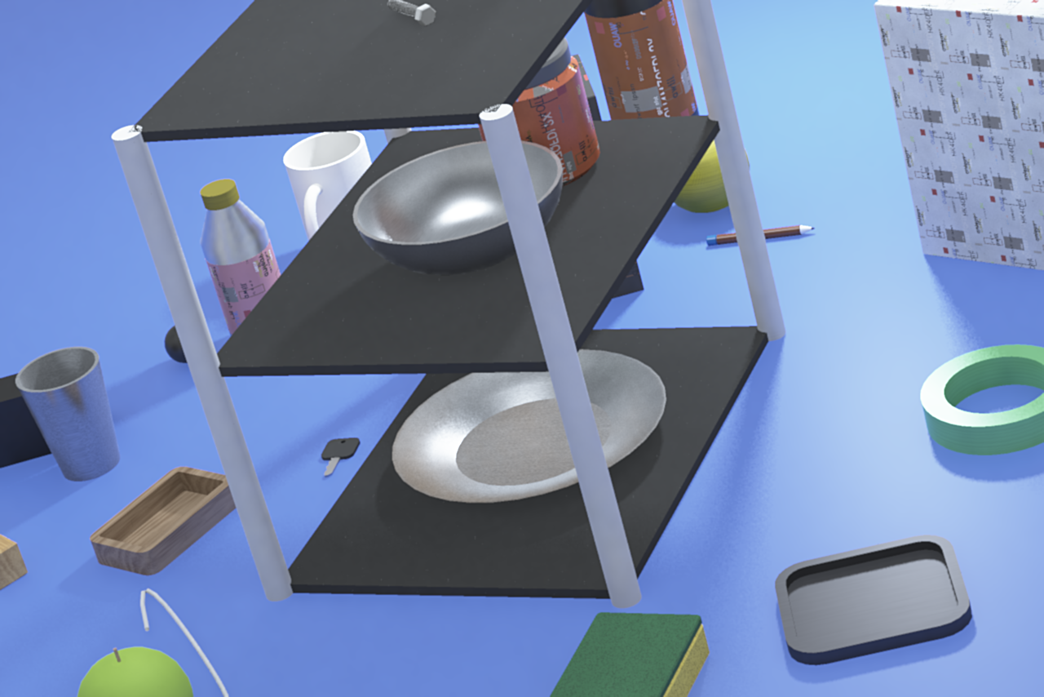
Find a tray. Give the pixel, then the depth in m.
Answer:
(872, 600), 1.994 m

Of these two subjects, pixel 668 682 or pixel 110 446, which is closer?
pixel 668 682

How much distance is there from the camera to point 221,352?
210.7 cm

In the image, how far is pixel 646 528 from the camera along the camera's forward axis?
6.975ft

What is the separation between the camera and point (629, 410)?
7.391 feet

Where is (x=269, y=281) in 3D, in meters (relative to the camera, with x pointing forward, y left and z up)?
(2.497, 0.207, 0.055)

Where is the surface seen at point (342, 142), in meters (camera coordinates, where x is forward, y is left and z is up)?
(2.628, 0.155, 0.178)

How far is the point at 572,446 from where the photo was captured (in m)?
2.002

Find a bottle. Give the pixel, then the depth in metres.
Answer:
(236,251), 2.473 metres

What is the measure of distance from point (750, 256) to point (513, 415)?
0.215 m

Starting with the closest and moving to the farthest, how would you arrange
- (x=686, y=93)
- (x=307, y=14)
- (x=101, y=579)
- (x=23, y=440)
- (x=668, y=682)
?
(x=668, y=682) < (x=307, y=14) < (x=101, y=579) < (x=23, y=440) < (x=686, y=93)

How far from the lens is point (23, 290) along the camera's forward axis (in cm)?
273.2

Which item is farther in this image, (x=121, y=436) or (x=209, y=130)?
(x=121, y=436)

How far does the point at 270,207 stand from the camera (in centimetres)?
276.1

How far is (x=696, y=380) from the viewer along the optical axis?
7.507 feet

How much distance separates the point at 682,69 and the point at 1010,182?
1.312 feet

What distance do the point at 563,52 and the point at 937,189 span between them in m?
0.349

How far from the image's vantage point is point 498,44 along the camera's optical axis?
198.7cm

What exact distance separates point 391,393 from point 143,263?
16.29 inches
